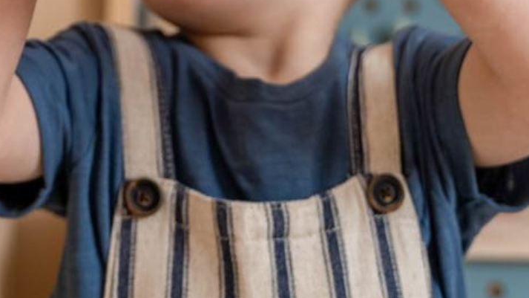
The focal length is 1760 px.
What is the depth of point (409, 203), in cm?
101.9
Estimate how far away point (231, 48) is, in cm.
111.0
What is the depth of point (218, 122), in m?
1.07
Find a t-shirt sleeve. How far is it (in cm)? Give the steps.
Location: (57, 119)
Endpoints: (20, 215), (82, 22)
Apparent size = sqrt((82 - 20)^2 + (215 - 22)^2) = 203 px
Real size ≈ 11.9 cm
Distance = focal length * real size / apparent size = 1760 * 11.9 / 203 = 103.2 cm
